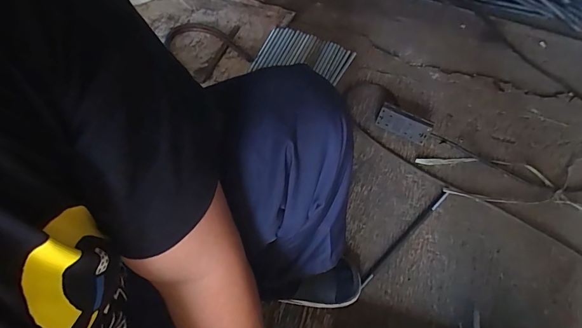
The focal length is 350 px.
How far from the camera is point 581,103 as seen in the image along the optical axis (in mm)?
996

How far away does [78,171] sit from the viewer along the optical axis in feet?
0.578

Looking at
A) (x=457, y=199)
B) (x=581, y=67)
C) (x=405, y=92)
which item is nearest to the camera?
(x=457, y=199)

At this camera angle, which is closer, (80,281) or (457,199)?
(80,281)

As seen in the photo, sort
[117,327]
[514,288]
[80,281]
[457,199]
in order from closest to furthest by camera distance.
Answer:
[80,281] < [117,327] < [514,288] < [457,199]

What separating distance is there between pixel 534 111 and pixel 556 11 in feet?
1.431

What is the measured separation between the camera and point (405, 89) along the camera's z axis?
1005 millimetres

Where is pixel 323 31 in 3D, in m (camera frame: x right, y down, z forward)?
(0.102, -0.414, 1.107)

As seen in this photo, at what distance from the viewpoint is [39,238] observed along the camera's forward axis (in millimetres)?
149

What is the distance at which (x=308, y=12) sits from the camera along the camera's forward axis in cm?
113.5

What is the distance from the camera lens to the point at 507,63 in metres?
1.046

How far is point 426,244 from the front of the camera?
762mm

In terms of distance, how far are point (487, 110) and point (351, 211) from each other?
0.501 m

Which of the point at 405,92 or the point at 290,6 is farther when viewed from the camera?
the point at 290,6

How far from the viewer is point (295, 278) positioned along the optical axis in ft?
1.931

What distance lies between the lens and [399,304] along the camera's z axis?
2.285 ft

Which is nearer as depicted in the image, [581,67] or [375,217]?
[375,217]

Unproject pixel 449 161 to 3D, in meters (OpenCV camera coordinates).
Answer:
(0.392, -0.007, 0.875)

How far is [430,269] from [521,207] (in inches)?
10.99

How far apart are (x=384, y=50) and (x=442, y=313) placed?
753mm

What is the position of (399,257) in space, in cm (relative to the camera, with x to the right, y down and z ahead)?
(22.9, 19.7, 74.5)

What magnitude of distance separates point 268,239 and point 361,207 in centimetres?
47.1

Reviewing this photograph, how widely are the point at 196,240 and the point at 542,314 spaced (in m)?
0.755
